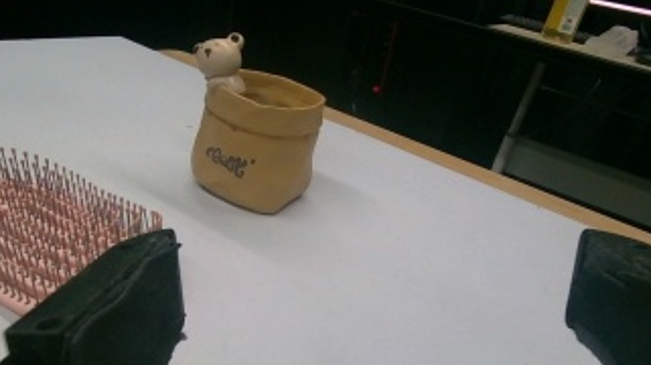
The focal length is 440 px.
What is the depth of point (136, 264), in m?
0.072
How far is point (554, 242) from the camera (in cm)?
35.5
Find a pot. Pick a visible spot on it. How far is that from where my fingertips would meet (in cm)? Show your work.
Where the fingertips would meet: at (372, 244), depth ≈ 11.2 cm
Pot: at (254, 144), depth ≈ 27.6 cm
Ahead = object depth − fingertip depth = 27.6 − 11.2 = 16.4 cm
Right of the fingertips ≈ -6.1 cm
Down from the fingertips ≈ -5.3 cm
Total distance = √(ahead² + right² + down²) = √(16.4² + (-6.1)² + (-5.3)²) = 18.3 cm
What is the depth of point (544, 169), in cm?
163.3
